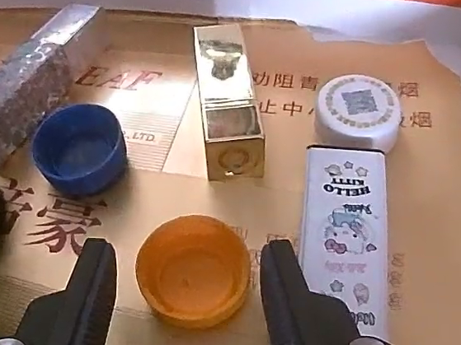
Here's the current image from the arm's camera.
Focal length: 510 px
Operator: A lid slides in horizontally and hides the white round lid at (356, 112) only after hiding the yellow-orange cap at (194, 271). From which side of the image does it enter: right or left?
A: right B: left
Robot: B
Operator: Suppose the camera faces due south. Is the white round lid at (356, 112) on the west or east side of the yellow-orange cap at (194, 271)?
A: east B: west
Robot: B
